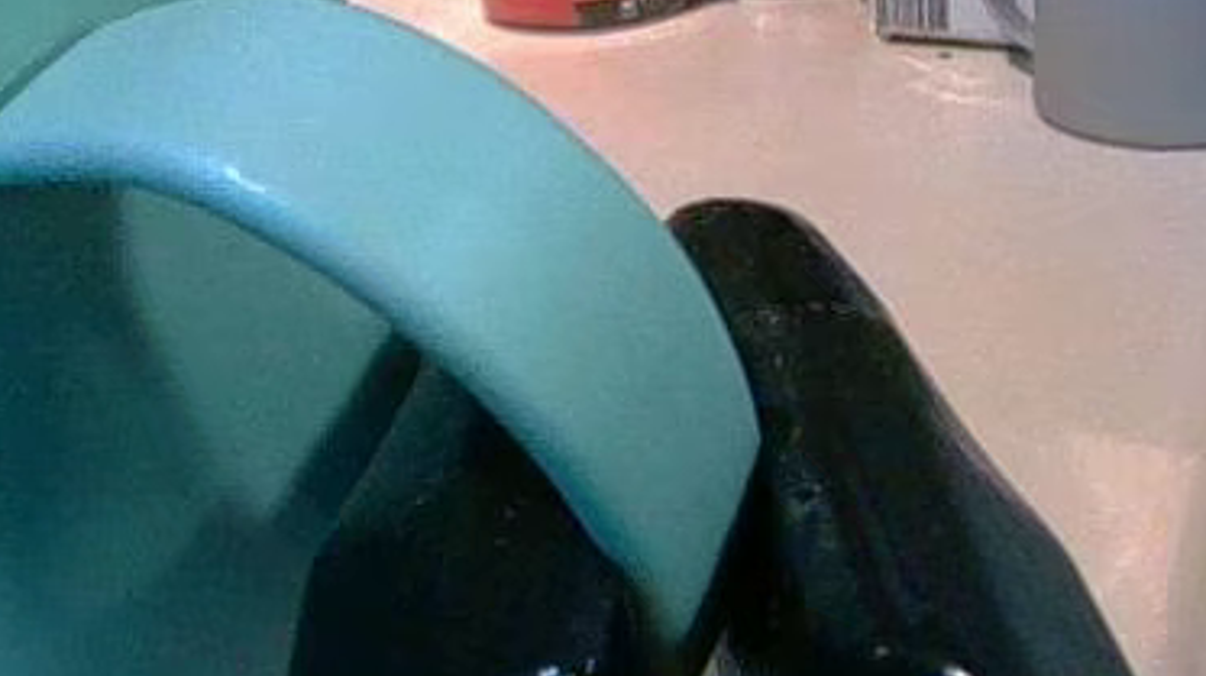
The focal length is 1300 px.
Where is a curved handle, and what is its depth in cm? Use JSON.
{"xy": [299, 114], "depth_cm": 6.6}
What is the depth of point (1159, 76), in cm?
39.2
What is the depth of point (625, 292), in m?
0.064
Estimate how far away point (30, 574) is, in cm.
8.2
